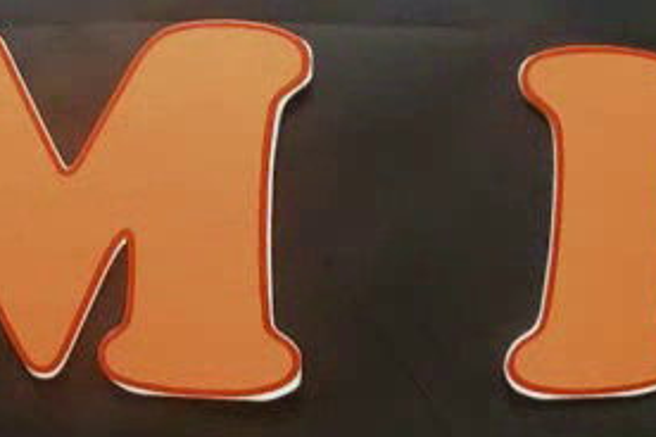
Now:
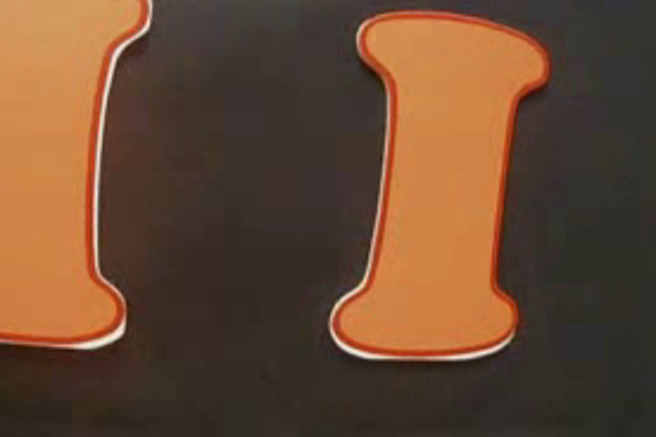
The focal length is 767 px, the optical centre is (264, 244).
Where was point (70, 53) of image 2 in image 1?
[234, 106]
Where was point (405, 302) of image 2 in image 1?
[578, 341]
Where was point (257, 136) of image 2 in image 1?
[428, 182]
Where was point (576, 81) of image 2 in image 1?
out of view
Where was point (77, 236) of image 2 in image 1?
[251, 289]
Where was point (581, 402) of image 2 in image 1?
out of view
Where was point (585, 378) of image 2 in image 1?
out of view
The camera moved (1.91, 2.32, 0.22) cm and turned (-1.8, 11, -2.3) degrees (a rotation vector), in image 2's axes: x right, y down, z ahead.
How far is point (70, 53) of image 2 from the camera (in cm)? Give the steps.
In image 1: (234, 106)
Lens distortion: too large to triangulate
Depth ≈ 52.6 cm
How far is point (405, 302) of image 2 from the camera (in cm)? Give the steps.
In image 1: (578, 341)
Lens distortion: too large to triangulate
Depth ≈ 58.1 cm
